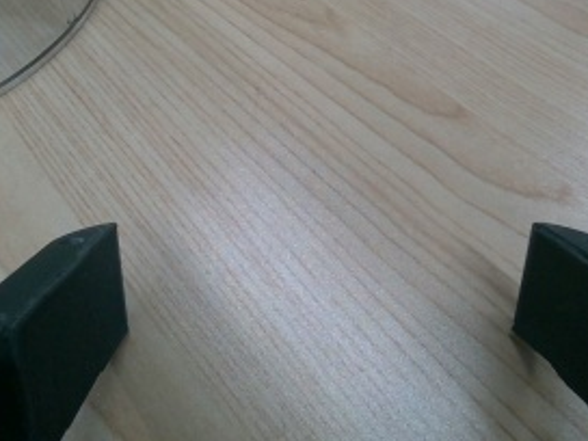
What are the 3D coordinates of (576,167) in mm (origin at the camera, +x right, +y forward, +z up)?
(71, 120, 13)

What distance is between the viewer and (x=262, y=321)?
0.329 feet

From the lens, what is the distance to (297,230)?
0.111 meters

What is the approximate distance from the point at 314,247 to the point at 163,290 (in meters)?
0.035

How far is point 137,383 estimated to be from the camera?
9.4cm

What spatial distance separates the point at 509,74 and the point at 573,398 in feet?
0.287

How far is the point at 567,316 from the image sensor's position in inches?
2.98

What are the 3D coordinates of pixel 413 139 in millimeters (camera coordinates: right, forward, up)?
(31, 124, 21)

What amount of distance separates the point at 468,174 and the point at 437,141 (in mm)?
12

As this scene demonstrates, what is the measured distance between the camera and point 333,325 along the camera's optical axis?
10.0cm

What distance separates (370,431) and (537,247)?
0.046 metres

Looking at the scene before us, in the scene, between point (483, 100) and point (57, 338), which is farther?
point (483, 100)

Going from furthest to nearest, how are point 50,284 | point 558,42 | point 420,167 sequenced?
point 558,42
point 420,167
point 50,284

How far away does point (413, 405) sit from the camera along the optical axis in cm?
9.3

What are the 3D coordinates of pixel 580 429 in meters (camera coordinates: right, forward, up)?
(0.055, 0.091, -0.040)

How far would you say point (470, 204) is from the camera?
0.115 m

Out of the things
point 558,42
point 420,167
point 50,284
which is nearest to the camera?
point 50,284

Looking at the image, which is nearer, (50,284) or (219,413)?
(50,284)

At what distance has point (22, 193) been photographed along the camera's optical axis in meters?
0.114

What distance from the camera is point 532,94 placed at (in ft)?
0.432

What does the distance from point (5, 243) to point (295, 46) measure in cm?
9.4

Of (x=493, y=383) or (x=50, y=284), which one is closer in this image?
(x=50, y=284)
